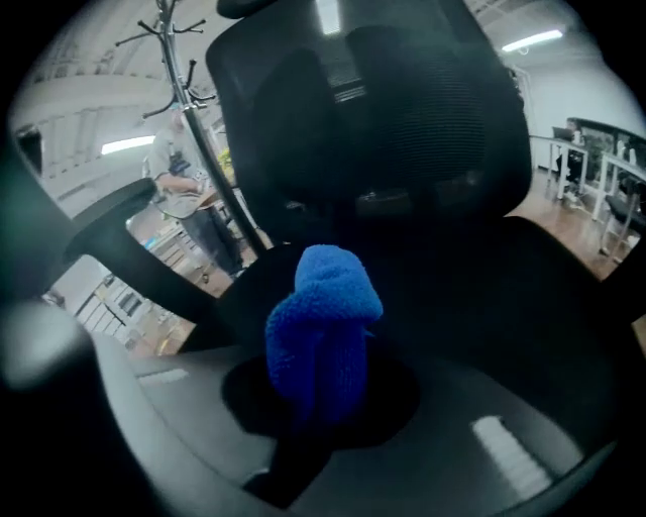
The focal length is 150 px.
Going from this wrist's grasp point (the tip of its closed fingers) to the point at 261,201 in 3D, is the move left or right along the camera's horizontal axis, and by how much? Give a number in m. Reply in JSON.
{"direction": "left", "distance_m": 0.099}

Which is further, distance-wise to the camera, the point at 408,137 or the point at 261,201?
the point at 261,201

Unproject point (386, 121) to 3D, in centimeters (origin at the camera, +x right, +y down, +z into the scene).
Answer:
(6.7, -14.5, 12.7)

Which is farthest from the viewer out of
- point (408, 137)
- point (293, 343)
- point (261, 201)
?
point (261, 201)

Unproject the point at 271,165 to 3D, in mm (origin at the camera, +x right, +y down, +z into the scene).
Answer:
(-76, -130, 195)

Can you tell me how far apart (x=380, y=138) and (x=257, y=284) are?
257mm

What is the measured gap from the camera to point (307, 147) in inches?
6.68

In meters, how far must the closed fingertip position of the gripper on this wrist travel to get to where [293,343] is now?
0.052

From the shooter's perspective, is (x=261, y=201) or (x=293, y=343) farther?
(x=261, y=201)

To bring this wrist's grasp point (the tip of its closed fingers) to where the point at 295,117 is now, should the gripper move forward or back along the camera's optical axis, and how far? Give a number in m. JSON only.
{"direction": "forward", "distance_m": 0.046}

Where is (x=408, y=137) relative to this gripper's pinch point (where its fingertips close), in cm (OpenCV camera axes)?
(9.8, -18.1, 2.2)

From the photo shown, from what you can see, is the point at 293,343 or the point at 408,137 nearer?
the point at 293,343

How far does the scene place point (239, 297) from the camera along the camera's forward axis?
0.210 meters

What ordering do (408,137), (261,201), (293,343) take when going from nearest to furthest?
(293,343) < (408,137) < (261,201)

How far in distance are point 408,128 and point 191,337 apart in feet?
1.240

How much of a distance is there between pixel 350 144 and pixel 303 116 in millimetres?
71

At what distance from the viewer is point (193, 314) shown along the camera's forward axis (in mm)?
186

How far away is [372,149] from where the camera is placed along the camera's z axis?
152mm

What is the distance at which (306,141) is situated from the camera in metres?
0.166

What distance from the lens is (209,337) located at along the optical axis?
15.9cm

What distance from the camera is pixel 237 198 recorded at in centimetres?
40.5

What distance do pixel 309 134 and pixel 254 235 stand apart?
1.231 ft

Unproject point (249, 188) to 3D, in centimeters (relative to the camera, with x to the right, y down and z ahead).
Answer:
(-12.3, -11.2, 22.8)

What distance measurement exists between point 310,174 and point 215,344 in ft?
0.827

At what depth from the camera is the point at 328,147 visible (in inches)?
6.46

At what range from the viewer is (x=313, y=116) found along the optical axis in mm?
147

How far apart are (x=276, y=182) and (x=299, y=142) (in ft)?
0.222
